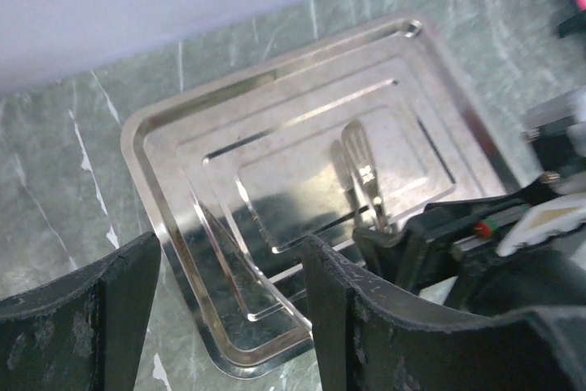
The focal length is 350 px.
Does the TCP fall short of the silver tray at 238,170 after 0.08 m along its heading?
yep
